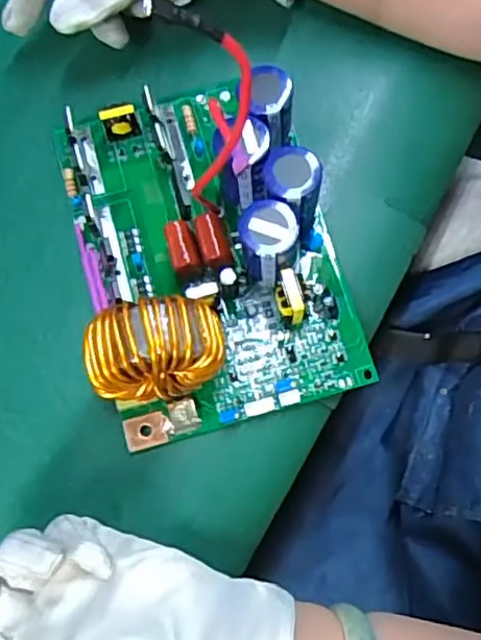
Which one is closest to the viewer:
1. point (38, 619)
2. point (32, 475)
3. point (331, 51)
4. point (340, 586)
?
point (38, 619)

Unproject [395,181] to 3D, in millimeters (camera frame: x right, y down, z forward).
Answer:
(94, -83, 371)

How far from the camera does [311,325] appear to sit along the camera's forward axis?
1.123 ft

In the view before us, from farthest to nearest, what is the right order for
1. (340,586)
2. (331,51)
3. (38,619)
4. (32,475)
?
(340,586) > (331,51) > (32,475) > (38,619)

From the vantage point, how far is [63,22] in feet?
1.133

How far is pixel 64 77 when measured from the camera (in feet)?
1.271

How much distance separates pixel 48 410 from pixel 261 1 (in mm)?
271

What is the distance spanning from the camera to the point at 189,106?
36.8 centimetres

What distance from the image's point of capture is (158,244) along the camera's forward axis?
0.358 meters

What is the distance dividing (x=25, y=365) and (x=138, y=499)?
0.316ft

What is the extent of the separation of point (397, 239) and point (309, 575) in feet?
0.855

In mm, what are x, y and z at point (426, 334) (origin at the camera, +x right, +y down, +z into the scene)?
(146, 11, 480)

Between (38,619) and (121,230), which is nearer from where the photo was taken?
(38,619)

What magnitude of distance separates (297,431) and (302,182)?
5.20 inches

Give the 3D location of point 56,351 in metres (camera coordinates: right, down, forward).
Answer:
(-0.100, 0.017, 0.351)

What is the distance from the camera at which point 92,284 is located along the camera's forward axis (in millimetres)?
350

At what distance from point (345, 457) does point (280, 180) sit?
0.959 ft

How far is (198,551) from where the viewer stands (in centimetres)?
32.6

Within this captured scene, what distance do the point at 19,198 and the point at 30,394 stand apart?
0.117 m

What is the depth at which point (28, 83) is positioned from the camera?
38.9 centimetres

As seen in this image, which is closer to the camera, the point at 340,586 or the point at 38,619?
the point at 38,619

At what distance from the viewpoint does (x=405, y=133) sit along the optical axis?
0.381 meters

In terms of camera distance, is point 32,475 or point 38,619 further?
point 32,475
